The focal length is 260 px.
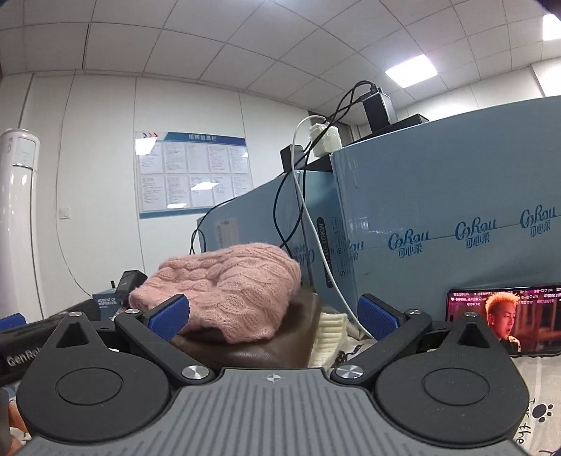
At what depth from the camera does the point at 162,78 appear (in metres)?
2.150

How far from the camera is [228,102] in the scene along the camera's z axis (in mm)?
2630

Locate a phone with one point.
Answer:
[505,319]

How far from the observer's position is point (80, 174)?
1645 millimetres

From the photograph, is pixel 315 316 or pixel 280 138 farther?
pixel 280 138

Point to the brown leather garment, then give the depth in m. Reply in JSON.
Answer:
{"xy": [266, 354], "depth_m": 0.211}

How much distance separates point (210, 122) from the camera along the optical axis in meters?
2.463

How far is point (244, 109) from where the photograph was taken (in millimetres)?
2753

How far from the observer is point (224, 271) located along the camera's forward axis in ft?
0.975

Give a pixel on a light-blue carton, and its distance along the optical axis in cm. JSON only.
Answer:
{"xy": [437, 218], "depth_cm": 25.8}

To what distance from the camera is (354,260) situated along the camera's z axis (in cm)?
33.3

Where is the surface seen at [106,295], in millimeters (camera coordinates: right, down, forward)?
(-499, 188, 665)

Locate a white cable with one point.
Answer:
(319,242)

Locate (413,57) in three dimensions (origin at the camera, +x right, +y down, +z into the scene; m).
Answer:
(1.625, -2.011, 2.157)

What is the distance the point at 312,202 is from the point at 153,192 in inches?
77.36

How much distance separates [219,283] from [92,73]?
264.8 cm

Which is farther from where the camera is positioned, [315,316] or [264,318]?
[315,316]

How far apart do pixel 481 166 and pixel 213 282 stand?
1.144 feet

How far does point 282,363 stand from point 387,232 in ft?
0.655

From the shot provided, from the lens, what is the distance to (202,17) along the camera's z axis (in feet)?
4.837

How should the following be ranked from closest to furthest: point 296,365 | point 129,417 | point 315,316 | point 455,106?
point 129,417 < point 296,365 < point 315,316 < point 455,106
